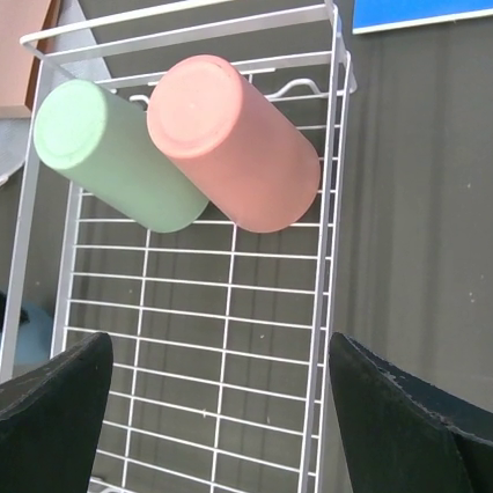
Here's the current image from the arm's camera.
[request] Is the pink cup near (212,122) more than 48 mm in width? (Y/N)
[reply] Y
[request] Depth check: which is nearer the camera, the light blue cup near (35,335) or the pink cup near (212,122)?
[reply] The pink cup
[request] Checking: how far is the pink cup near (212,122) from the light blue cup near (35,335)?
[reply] 307 mm
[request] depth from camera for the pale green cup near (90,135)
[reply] 276 mm
